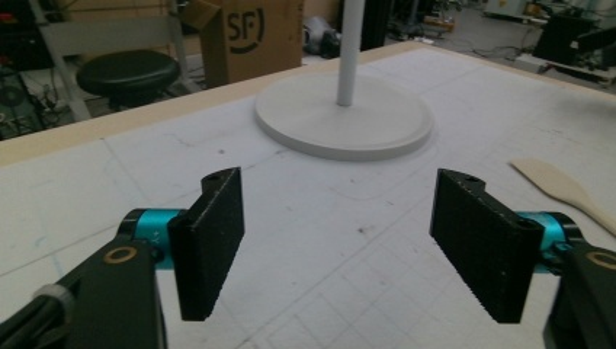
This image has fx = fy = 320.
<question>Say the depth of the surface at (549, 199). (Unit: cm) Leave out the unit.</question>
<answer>27</answer>
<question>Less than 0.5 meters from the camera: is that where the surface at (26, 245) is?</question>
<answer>Yep</answer>
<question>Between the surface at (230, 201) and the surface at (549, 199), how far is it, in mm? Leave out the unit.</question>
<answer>292</answer>
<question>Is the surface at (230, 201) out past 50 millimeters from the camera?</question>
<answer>Yep</answer>
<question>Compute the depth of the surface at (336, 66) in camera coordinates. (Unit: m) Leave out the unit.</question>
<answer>0.54</answer>
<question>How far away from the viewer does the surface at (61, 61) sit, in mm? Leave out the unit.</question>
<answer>1524</answer>
